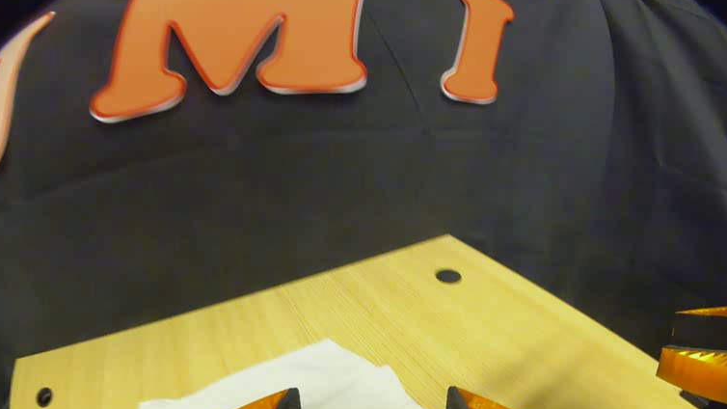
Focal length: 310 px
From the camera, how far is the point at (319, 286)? 57.3 cm
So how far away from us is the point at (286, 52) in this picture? 37.9 cm
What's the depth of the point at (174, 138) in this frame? 35.6 cm
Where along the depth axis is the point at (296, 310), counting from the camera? 50.5 cm
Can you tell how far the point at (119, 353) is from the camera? 35.1 cm
